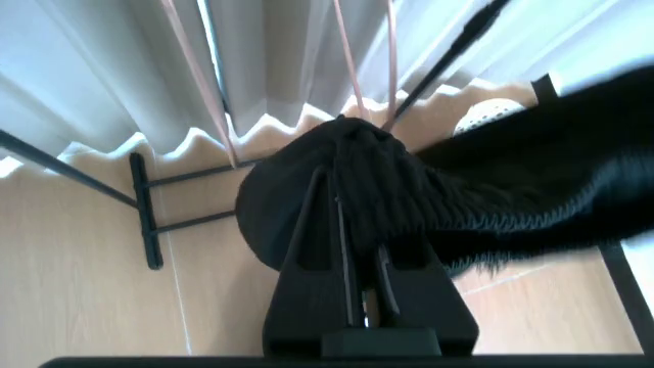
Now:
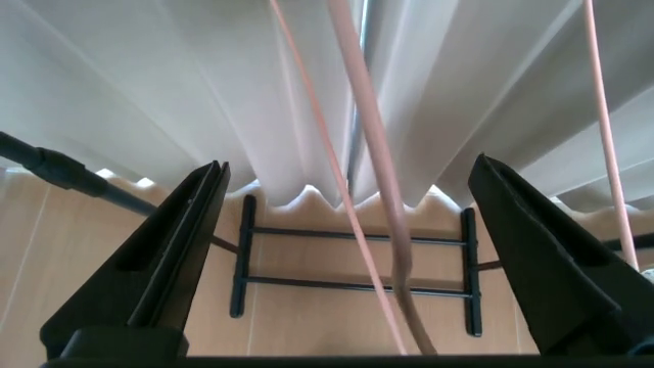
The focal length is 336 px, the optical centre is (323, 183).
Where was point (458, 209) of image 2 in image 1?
[332, 119]
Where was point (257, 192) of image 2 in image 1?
[141, 148]
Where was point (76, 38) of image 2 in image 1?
out of view
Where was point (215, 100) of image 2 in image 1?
[58, 31]
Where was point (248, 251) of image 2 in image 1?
[150, 206]
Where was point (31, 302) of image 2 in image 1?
out of view
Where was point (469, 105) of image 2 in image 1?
[301, 0]
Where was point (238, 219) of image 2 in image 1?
[129, 178]
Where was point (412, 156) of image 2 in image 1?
[276, 70]
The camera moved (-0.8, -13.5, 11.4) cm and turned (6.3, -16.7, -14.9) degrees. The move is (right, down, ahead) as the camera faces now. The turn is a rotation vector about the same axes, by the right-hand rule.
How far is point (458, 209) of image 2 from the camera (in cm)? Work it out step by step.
Match in image 1: (332, 119)
Lens distortion: small
Corrected for the turn = (332, 119) rotated by (-6.3, 16.7, 14.9) degrees = (444, 172)
Disparity in y = 172 - 209 = -37 px
Pixels from centre = 172 - 183 = -11 px
Depth = (focal length * move down - pixels from centre * move ahead) / disparity = (336 * (-13.5) - (-11) * 11.4) / (-37) = (-4536 - (-125.4)) / (-37) = -4410.6 / (-37) = 119.2 cm
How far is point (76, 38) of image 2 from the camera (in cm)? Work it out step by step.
Match in image 1: out of view, so can't triangulate
Depth: about 46.5 cm
